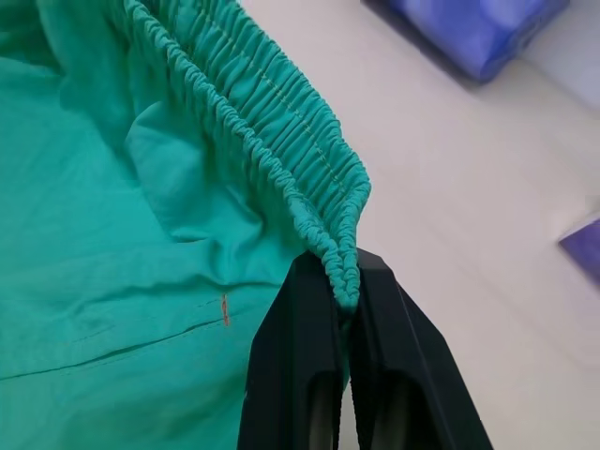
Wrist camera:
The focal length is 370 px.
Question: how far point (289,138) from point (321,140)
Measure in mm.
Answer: 9 mm

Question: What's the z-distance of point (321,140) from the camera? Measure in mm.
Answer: 101 mm

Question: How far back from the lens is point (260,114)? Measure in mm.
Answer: 107 mm

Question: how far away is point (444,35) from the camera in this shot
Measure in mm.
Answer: 397 mm

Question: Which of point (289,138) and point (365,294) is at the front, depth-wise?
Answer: point (365,294)

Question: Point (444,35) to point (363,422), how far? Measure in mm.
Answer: 436 mm

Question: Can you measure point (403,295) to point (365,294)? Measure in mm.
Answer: 8 mm

